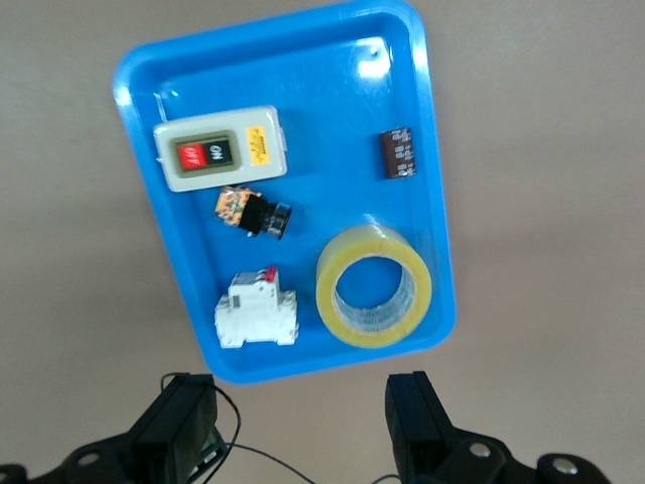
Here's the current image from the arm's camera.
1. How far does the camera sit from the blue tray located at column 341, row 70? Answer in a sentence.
From where the picture was taken, the blue tray located at column 341, row 70 is about 34.9 centimeters away.
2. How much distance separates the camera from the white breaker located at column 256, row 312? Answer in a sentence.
From the lens, the white breaker located at column 256, row 312 is about 38.2 centimeters away.
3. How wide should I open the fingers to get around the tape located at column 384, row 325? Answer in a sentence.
For the tape located at column 384, row 325, the width is 10.7 centimeters.
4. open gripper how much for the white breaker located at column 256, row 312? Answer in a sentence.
The breadth of the white breaker located at column 256, row 312 is about 7.7 centimeters.
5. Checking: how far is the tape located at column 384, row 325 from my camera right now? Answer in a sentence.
The tape located at column 384, row 325 appears at a camera distance of 39.0 centimeters.
